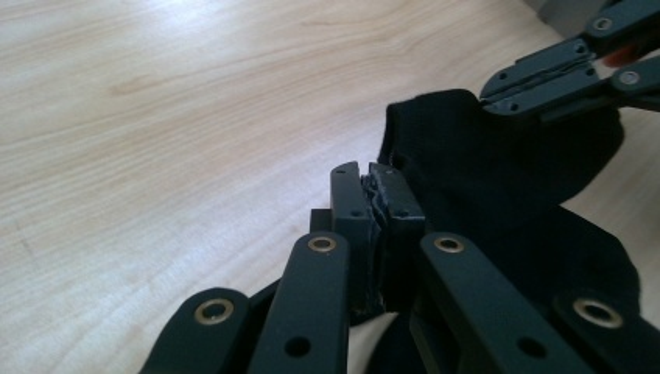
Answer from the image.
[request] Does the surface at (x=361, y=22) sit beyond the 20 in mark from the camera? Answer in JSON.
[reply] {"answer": false}
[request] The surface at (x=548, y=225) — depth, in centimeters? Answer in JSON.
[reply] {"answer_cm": 18.4}
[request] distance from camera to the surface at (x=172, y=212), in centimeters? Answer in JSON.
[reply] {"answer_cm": 15.2}
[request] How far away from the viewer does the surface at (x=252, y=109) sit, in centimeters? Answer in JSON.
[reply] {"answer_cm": 18.2}
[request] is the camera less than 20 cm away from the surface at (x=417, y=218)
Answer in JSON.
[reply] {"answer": true}
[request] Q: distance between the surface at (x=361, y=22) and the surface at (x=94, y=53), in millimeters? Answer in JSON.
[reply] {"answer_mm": 159}
